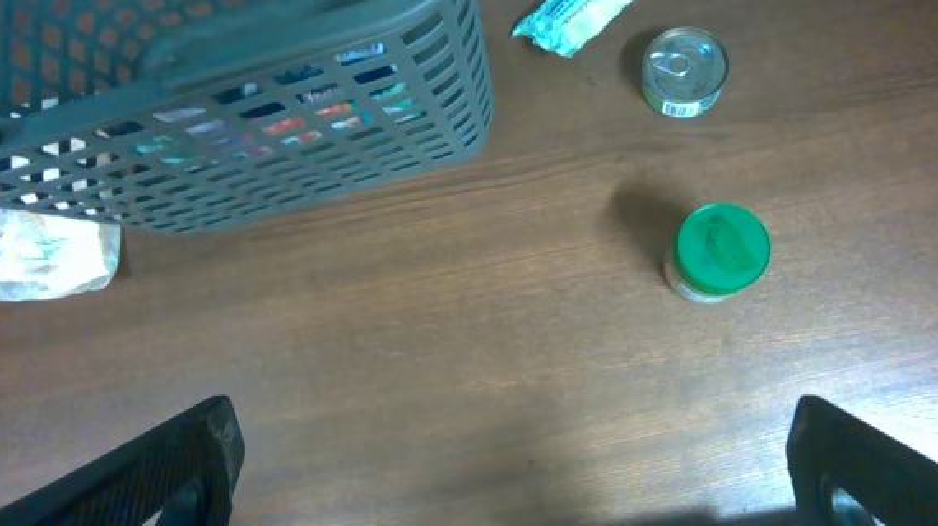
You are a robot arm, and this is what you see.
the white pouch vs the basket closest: basket
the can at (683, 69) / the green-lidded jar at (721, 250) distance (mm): 184
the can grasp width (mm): 74
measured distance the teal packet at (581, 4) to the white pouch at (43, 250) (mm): 602
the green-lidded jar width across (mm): 67
